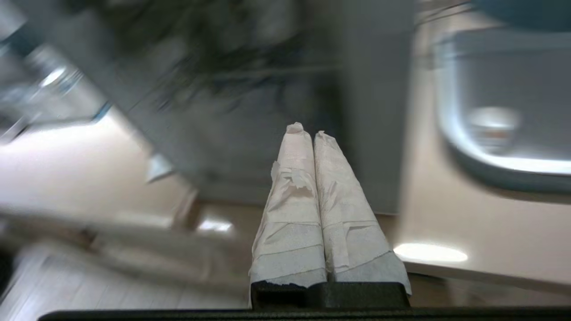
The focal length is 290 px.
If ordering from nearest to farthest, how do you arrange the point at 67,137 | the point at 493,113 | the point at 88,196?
the point at 493,113 < the point at 88,196 < the point at 67,137

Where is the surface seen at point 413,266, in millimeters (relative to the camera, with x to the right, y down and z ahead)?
(189, 156, 433)

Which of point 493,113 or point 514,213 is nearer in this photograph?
point 514,213

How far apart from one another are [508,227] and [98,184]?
2.754 ft

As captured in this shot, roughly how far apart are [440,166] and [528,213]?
13.8 cm

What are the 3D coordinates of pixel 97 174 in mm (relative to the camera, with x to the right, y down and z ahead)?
(-477, 33, 732)

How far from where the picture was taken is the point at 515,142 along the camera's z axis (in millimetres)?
502

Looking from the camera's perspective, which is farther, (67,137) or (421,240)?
(67,137)

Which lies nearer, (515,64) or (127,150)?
(515,64)

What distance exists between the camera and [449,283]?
44.6 centimetres

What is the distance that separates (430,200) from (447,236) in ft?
0.206

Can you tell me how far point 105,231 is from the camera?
0.632 m

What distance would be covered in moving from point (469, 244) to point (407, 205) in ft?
0.332

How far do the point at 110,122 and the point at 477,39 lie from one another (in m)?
0.977

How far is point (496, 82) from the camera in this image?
585 millimetres

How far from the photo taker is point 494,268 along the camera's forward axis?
0.400m

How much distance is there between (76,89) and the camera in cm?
84.5

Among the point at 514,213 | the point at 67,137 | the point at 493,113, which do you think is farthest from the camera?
the point at 67,137

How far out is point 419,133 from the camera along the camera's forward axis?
21.83 inches

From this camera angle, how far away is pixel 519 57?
59.9 cm

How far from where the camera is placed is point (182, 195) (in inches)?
24.12

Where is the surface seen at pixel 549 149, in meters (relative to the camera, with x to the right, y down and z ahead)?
(0.437, -0.021, 0.479)

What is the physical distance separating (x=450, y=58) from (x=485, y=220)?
1.213 feet
